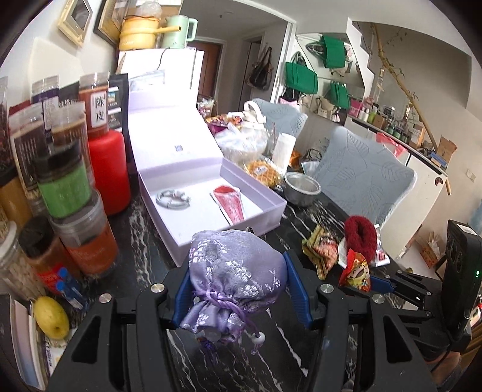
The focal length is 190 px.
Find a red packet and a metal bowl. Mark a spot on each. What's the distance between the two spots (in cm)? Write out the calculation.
Red packet: pixel (226, 196), depth ≈ 40.6 cm
Metal bowl: pixel (298, 196), depth ≈ 42.1 cm
Offset across the image ≈ 16.8 cm
Depth offset = 42.1 - 40.6 = 1.5 cm
Total distance = sqrt(offset across the image^2 + depth offset^2) = sqrt(16.8^2 + 1.5^2) = 16.9 cm
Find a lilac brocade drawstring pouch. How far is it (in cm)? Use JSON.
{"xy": [238, 275], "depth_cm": 8.2}
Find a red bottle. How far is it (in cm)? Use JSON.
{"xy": [107, 149], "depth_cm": 24.2}
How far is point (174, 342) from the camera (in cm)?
16.5
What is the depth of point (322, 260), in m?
0.277
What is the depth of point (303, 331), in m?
0.200
